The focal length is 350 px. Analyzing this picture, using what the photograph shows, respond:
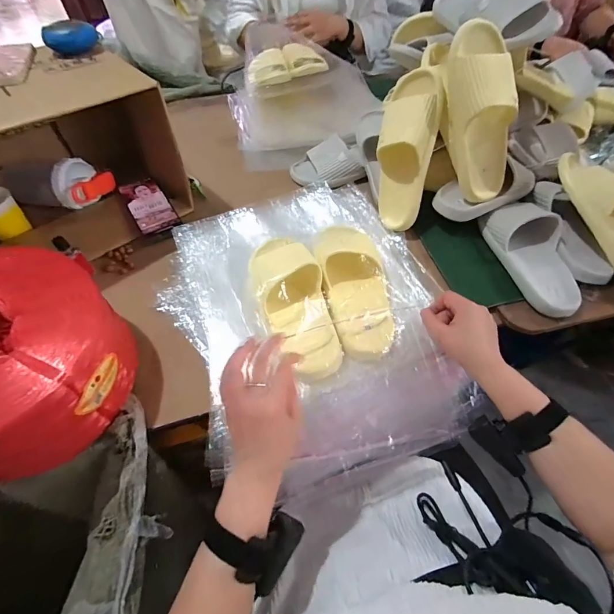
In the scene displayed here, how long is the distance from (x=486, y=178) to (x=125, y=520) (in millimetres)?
731

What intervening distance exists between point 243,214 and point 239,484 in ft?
1.472

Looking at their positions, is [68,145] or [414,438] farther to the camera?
[68,145]

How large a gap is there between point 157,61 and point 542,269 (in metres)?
2.556

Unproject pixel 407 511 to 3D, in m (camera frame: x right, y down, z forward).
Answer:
(0.136, 0.272, 0.479)

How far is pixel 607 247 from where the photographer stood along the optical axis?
566mm

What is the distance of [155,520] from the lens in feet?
1.452

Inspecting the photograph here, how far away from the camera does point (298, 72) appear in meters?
0.912

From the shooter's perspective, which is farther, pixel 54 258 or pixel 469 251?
pixel 469 251

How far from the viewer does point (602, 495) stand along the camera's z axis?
359 millimetres

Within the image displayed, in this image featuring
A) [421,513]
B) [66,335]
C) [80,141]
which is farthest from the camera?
[80,141]

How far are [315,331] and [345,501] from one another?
25.4cm

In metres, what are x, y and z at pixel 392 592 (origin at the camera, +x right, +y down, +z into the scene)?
(0.085, 0.277, 0.353)

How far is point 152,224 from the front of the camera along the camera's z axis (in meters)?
0.690

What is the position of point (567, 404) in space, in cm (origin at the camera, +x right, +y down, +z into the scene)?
(102.2, 37.8, 134.4)

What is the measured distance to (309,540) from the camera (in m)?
0.479

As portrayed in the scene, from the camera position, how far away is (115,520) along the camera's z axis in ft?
1.425

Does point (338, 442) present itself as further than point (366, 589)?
Yes

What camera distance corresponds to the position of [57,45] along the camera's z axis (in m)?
0.619

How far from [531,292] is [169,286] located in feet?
1.963

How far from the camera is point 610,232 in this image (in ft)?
1.819

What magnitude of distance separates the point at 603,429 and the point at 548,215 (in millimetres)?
1138

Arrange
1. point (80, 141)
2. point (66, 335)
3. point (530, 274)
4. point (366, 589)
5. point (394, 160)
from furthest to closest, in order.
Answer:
point (80, 141), point (394, 160), point (530, 274), point (66, 335), point (366, 589)
